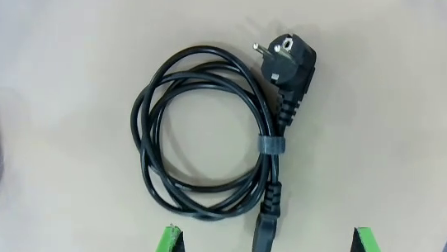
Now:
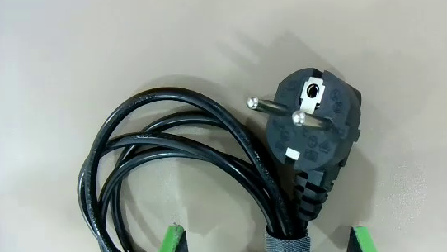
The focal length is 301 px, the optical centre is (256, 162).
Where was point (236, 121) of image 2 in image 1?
[245, 67]
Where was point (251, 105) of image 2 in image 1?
[254, 47]
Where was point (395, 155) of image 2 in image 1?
[341, 94]
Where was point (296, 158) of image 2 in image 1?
[276, 78]
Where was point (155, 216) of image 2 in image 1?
[183, 133]
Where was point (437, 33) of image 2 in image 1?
[366, 21]
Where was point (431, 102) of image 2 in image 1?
[363, 62]
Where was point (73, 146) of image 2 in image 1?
[131, 84]
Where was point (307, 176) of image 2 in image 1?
[284, 96]
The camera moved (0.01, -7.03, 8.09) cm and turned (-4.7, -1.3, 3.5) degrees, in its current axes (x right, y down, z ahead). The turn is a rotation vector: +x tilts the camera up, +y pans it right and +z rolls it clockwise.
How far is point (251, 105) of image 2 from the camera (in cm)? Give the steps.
Match in image 1: (254, 47)
Lens distortion: too large to triangulate
Estimated depth ≈ 9.9 cm
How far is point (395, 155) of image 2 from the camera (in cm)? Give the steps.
Match in image 1: (341, 94)
Lens distortion: too large to triangulate
Estimated depth ≈ 13.2 cm
